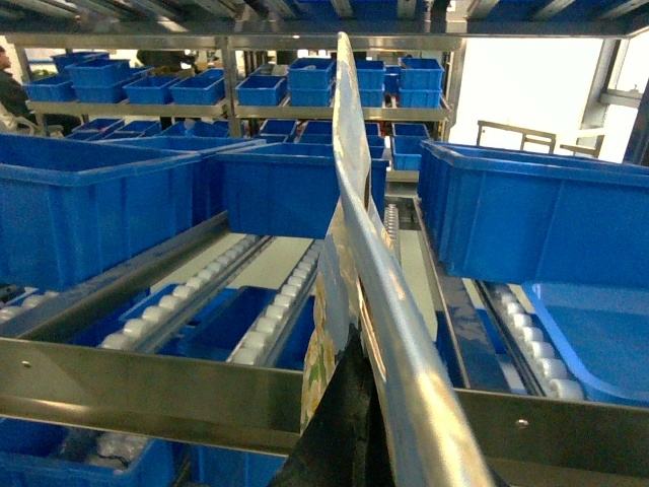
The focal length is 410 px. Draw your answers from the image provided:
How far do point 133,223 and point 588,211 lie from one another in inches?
24.82

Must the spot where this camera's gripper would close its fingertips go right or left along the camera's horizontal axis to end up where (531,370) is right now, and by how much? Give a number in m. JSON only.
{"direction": "right", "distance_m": 0.187}

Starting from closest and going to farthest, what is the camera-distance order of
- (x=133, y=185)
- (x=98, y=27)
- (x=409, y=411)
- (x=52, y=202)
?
(x=409, y=411), (x=52, y=202), (x=133, y=185), (x=98, y=27)

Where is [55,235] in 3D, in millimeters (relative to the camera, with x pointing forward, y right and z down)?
(500, -344, -19)

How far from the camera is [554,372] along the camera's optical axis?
0.380 m

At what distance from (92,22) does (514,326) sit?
127.0cm

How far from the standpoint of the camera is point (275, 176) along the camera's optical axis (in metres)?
0.805

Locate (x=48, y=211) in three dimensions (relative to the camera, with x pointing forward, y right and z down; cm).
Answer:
(49.0, -34.5, -4.8)

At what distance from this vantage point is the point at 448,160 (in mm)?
541

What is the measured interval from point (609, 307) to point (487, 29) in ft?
2.426

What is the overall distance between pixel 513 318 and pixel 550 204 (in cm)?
15.8

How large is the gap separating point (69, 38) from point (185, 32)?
1.075 ft

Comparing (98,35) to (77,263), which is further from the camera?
(98,35)

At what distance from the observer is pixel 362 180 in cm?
10.3

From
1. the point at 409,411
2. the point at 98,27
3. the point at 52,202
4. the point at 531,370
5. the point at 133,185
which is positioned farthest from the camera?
the point at 98,27

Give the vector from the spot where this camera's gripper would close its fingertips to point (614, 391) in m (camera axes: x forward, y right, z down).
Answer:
(0.240, 0.226, 0.095)

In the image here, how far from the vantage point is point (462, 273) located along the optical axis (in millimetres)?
569

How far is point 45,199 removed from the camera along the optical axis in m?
0.485

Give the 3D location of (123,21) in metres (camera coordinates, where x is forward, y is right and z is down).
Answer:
(1.072, -0.556, -0.608)

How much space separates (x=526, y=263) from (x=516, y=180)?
0.381ft

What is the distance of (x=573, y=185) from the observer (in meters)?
0.504

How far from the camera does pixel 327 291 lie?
0.424 ft

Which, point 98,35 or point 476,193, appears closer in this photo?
point 476,193

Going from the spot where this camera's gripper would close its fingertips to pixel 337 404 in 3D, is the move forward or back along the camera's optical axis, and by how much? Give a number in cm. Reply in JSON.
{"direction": "back", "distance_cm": 2.9}

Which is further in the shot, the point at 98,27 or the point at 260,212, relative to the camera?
the point at 98,27

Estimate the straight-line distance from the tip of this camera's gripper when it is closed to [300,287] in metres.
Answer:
0.582

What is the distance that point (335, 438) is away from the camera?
6.6 centimetres
